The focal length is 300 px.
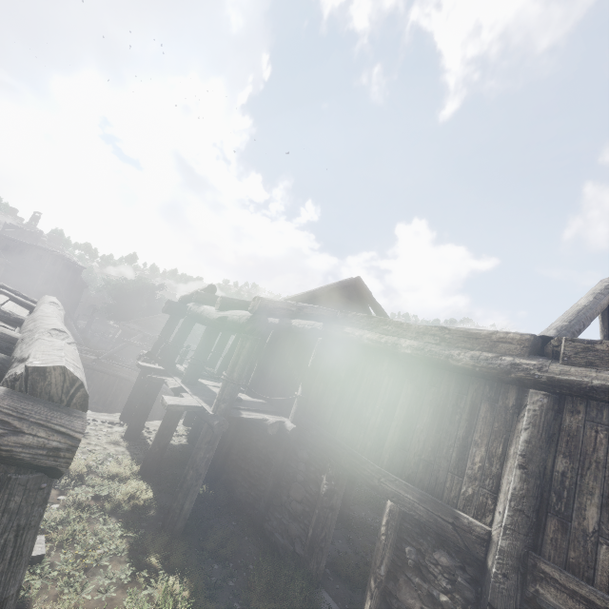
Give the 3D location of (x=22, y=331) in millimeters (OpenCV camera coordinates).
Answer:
(-3589, 345, 3873)

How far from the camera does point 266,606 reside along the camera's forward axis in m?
4.89

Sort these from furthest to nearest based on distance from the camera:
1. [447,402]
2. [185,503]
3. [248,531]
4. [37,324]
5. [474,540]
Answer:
[248,531]
[185,503]
[447,402]
[474,540]
[37,324]

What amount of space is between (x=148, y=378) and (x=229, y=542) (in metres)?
4.27

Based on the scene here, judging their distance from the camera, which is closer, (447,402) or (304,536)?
(447,402)

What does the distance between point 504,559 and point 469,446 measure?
1357 mm

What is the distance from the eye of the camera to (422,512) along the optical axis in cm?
485

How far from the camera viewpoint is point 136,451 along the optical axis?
9141 millimetres

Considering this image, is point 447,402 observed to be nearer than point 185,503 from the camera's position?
Yes

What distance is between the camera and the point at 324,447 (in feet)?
22.0

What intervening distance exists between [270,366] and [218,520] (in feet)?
13.1

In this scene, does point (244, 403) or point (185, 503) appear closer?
point (185, 503)

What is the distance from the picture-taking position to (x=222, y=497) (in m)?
7.79

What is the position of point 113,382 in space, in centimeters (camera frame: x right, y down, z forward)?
(-1477, 601, 2358)

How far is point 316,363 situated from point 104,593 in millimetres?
5445

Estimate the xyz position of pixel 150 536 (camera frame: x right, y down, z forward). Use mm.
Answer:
(-2864, 4319, 5676)

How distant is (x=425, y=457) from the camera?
5.21 m

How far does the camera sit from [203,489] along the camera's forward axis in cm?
805

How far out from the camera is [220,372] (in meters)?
11.5

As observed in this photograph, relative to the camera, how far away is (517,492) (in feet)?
13.4

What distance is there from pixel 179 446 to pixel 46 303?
6.33m

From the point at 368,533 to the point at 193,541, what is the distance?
202 inches

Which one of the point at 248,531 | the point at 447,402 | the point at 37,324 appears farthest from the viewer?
the point at 248,531
